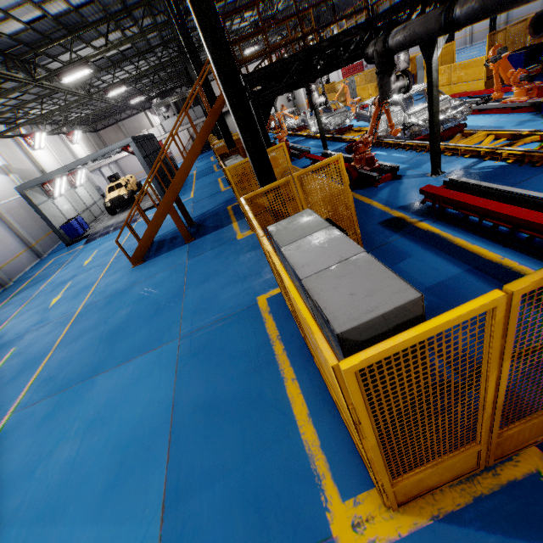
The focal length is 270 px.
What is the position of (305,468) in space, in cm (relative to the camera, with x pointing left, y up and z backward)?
(-39, -227, -313)

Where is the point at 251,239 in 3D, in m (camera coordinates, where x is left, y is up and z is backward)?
(0.65, 1.04, -8.91)

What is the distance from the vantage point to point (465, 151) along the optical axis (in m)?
8.30

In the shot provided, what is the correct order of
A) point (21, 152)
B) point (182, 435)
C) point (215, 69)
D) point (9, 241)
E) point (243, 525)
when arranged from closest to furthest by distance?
point (243, 525), point (182, 435), point (215, 69), point (9, 241), point (21, 152)

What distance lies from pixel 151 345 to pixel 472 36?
44175mm

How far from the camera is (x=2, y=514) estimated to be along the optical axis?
4.05 m

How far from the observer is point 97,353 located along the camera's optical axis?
6.70 metres

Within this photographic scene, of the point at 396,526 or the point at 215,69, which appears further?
the point at 215,69

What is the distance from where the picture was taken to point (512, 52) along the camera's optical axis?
40.1 feet

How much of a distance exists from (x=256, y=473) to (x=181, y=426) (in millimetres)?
1506

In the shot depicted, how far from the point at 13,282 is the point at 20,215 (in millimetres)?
6025

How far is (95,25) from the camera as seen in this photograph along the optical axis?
13016 millimetres

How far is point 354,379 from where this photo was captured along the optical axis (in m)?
1.49

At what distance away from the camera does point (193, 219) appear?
1347cm

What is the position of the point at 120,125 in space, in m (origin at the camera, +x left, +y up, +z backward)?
(22.12, 21.25, -39.66)

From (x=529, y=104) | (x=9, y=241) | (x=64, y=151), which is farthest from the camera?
(x=64, y=151)

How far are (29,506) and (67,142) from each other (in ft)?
119

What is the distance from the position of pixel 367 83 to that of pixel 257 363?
86.4ft

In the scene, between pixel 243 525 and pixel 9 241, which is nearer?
pixel 243 525

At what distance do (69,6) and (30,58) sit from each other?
4.97 metres

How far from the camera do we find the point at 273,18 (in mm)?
20141

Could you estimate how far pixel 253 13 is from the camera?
2180 centimetres

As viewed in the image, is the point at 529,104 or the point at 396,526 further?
the point at 529,104
